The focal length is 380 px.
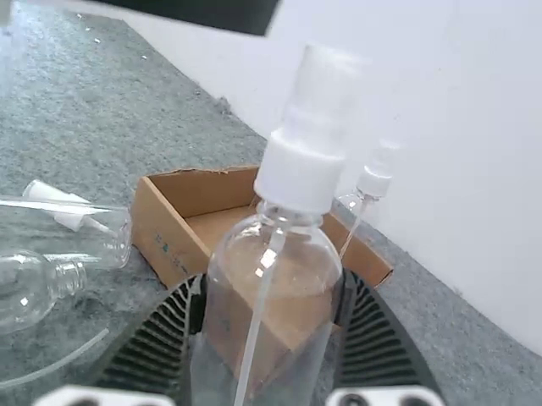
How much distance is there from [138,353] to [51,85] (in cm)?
42.8

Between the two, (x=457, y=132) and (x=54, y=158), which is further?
(x=457, y=132)

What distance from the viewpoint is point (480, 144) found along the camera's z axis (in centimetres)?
41.7

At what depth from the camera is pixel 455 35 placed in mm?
410

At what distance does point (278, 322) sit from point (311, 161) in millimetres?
49

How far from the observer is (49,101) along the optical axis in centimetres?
39.1

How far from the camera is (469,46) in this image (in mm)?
405

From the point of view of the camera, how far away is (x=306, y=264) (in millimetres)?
110

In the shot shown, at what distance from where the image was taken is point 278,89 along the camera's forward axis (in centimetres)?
54.3

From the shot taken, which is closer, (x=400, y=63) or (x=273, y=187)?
(x=273, y=187)

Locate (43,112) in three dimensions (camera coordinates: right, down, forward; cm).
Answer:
(-22.8, -8.8, 37.1)

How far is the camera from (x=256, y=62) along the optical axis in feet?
1.82

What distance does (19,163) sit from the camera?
0.30 m

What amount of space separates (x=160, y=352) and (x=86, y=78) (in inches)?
18.62

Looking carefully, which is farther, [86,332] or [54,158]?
[54,158]

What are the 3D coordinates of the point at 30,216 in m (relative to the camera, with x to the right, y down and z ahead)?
(-0.173, 0.009, 0.267)
